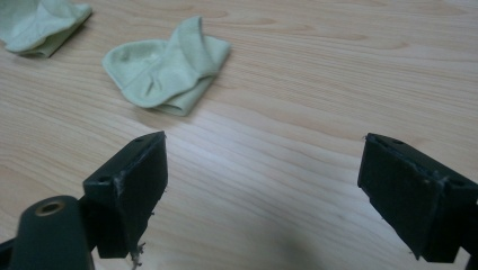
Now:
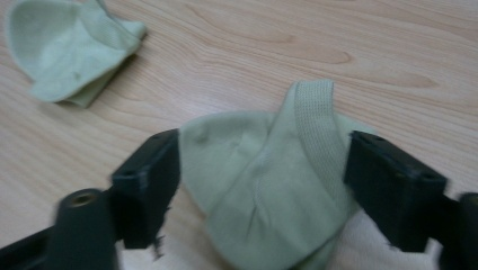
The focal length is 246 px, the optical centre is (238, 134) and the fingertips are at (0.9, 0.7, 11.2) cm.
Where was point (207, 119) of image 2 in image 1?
[127, 45]
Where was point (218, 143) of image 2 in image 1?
[135, 61]
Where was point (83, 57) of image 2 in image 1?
[44, 26]
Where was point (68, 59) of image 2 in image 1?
[32, 28]
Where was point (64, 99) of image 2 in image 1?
[31, 49]
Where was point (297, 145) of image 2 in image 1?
[179, 51]
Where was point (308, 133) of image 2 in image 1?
[185, 43]
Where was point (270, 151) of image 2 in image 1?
[165, 56]
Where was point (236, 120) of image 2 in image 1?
[145, 45]
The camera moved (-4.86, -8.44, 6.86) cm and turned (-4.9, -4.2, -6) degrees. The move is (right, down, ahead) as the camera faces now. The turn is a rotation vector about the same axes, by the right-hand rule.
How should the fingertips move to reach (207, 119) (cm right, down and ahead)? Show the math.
Same point in image 1: (127, 45)
Lens distortion: small
Without the rotation = (127, 45) rotated by (4.9, 4.2, 6) degrees = (155, 13)
Parallax in y = 13 − 119 = -106 px
Pixels from centre = 13 − 134 = -121 px
Depth = (focal length × move down − pixels from centre × move ahead) ÷ parallax = (246 × (-8.44) − (-121) × 6.86) ÷ (-106) = (-2076.24 − (-830.06)) ÷ (-106) = -1246.18 ÷ (-106) = 11.8 cm
Right of the camera = (x − centre x) × depth ÷ focal length = (207 − 238) × 11.8 ÷ 246 = -1.5 cm
Down from the camera = (y − centre y) × depth ÷ focal length = (119 − 134) × 11.8 ÷ 246 = -0.7 cm
Offset = (right, down, depth) − fingertips = (-1.5, -0.7, 11.8) − (0.9, 0.7, 11.2) = (-2.4, -1.4, 0.6) cm
Is that point where the fingertips would close? maybe
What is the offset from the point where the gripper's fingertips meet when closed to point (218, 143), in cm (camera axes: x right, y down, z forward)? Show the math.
Same point in image 1: (135, 61)
Lens distortion: small
Without the rotation = (135, 61) rotated by (4.9, 4.2, 6) degrees = (162, 30)
Parallax in y = 30 − 143 = -113 px
Pixels from centre = 30 − 134 = -104 px
Depth = (focal length × move down − pixels from centre × move ahead) ÷ parallax = (246 × (-8.44) − (-104) × 6.86) ÷ (-113) = (-2076.24 − (-713.44)) ÷ (-113) = -1362.8 ÷ (-113) = 12.1 cm
Right of the camera = (x − centre x) × depth ÷ focal length = (218 − 238) × 12.1 ÷ 246 = -1.0 cm
Down from the camera = (y − centre y) × depth ÷ focal length = (143 − 134) × 12.1 ÷ 246 = 0.4 cm
Offset = (right, down, depth) − fingertips = (-1.0, 0.4, 12.1) − (0.9, 0.7, 11.2) = (-1.9, -0.3, 0.9) cm
Is that point where the fingertips would close? maybe
